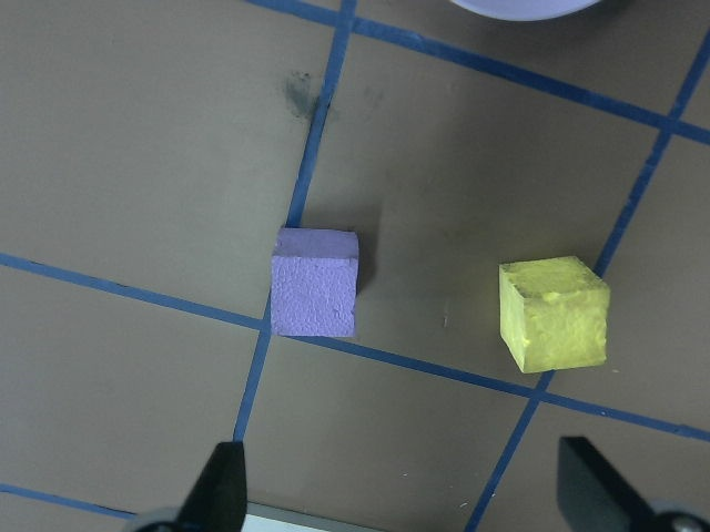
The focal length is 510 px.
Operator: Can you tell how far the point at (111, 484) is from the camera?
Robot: 48.0 cm
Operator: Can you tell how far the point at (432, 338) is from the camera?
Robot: 42.5 cm
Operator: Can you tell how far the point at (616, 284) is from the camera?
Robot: 40.8 cm
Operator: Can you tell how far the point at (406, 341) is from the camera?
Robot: 42.6 cm
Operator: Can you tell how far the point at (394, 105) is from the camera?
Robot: 35.9 cm
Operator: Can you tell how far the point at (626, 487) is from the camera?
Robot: 11.7 cm
